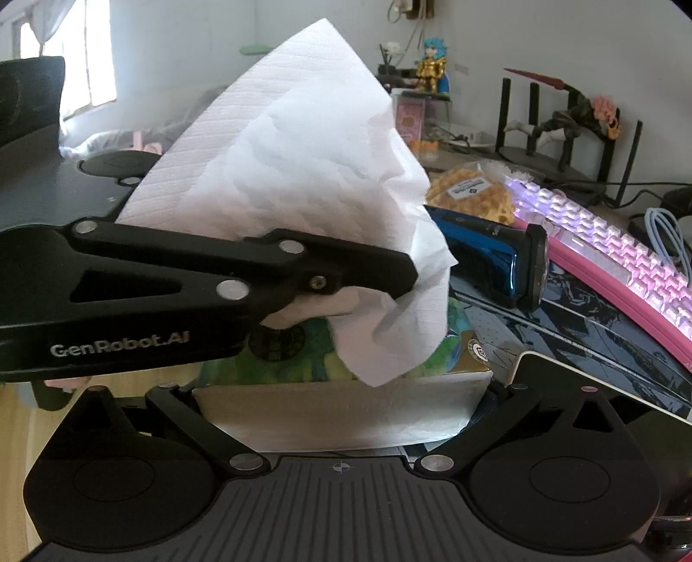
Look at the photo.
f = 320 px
Is point (288, 496) set back farther from the camera than point (370, 224)? True or false?
Answer: false
distance from camera to point (387, 226)? No need to be exact. Say it as you would aloud.
Answer: eleven centimetres
Quick one: depth of point (320, 61)? No need to be exact. Say it as you would aloud.
Answer: eight centimetres
Is point (452, 360) out past 6.3 centimetres from the camera? True or false?
Answer: true
What's the depth to point (199, 64)? No need to be exact. Say it as you would aloud.
Answer: one hundred sixty-nine centimetres
Straight-line distance, point (370, 224) to point (320, 61)? No need to be exact. Say it as you would aloud.
Answer: six centimetres
Tell me how far it is between point (288, 496) and point (199, 64). No need to be exact. Say it as you would aloud.
Answer: two hundred fifty-one centimetres
